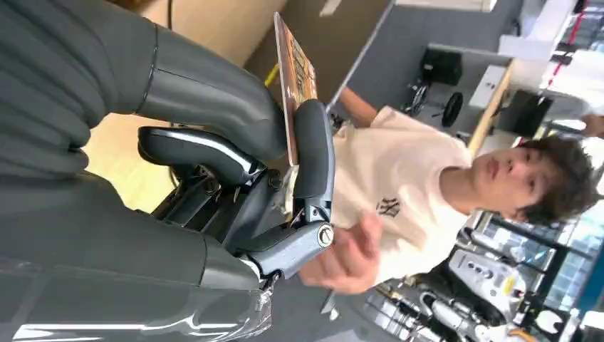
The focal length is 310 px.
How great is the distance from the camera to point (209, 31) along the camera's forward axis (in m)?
0.44

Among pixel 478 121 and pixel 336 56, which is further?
pixel 478 121

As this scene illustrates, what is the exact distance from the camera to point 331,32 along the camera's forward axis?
38.9cm

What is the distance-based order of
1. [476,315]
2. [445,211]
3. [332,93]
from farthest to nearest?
[476,315] → [445,211] → [332,93]

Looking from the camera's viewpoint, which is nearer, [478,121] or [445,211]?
[445,211]

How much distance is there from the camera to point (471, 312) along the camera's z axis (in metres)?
1.65

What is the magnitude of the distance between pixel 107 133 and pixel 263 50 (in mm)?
261

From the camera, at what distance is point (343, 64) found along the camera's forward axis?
33.9cm

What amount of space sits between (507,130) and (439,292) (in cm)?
193.3

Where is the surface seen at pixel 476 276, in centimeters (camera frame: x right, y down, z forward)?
(98.2, 58.2, 172.0)

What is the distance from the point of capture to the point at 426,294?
5.762 feet

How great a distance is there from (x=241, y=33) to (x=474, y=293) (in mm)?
1818

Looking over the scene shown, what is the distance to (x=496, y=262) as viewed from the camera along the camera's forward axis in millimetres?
1756

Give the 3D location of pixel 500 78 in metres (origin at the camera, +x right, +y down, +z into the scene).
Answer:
(1.697, -0.820, 2.615)

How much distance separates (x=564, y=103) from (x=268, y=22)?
317.8cm

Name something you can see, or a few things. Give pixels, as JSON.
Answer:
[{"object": "card", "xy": [293, 75]}]

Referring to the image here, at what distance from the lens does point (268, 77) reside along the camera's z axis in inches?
17.36

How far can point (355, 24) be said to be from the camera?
360mm
